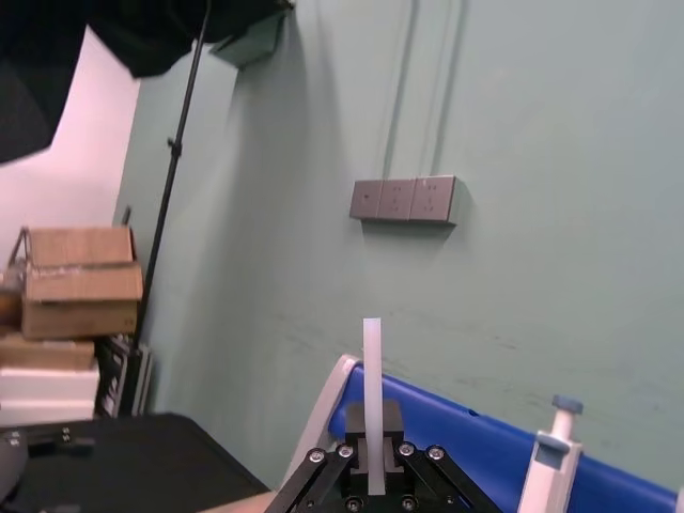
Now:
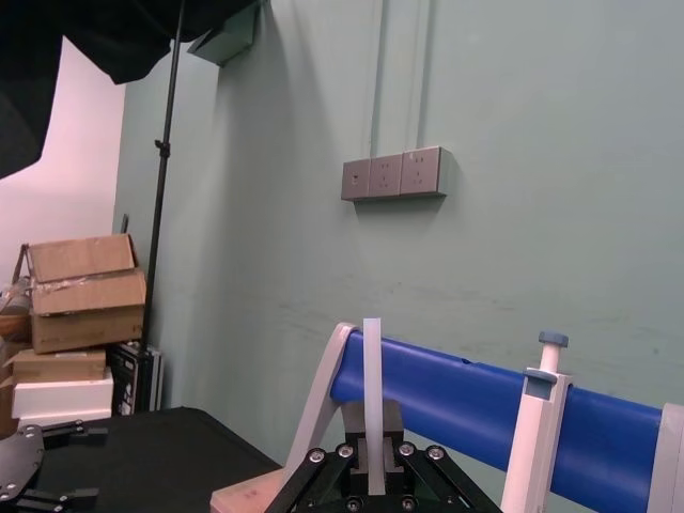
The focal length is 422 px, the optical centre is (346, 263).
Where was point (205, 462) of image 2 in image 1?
[189, 476]
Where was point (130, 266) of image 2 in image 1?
[129, 260]
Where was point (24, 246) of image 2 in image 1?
[23, 229]
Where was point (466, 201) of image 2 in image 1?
[476, 233]
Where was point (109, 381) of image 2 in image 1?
[95, 373]
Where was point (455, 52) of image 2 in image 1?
[478, 84]
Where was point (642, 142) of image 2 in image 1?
[659, 195]
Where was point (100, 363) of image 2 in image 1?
[88, 355]
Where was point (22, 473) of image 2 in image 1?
[4, 485]
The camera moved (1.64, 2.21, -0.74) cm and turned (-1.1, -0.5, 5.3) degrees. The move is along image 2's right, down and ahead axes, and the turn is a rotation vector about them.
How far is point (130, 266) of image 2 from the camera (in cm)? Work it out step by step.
Same point in image 1: (129, 260)
Lens distortion: small
Without the rotation = (129, 260) rotated by (1.1, 0.5, -5.3) degrees = (134, 272)
Disparity in y = 272 - 266 = 6 px, too small to triangulate
Depth by eye ~ 179.7 cm
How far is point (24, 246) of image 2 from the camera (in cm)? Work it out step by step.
Same point in image 1: (23, 229)
Lens distortion: small
Without the rotation = (23, 229) rotated by (1.1, 0.5, -5.3) degrees = (26, 251)
Disparity in y = 251 - 246 = 5 px, too small to triangulate
Depth by eye ~ 165.9 cm
